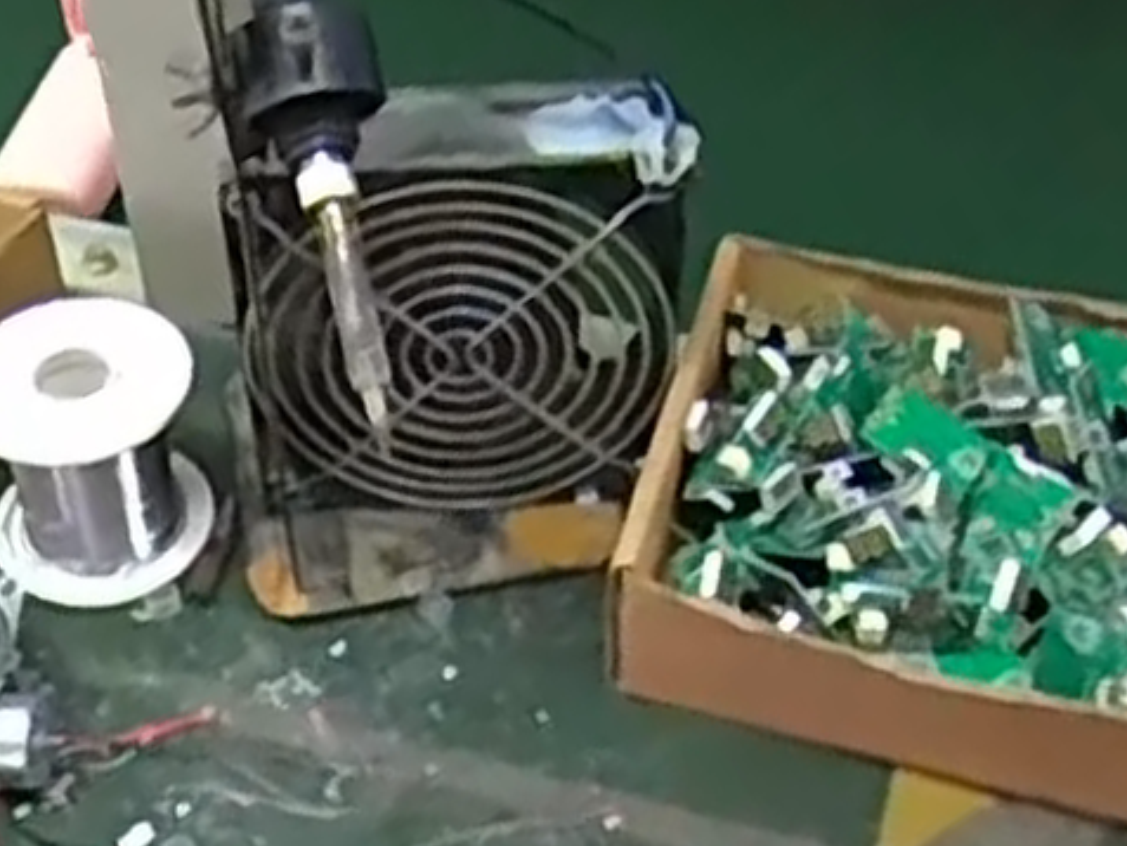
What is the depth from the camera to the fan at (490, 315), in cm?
49.1
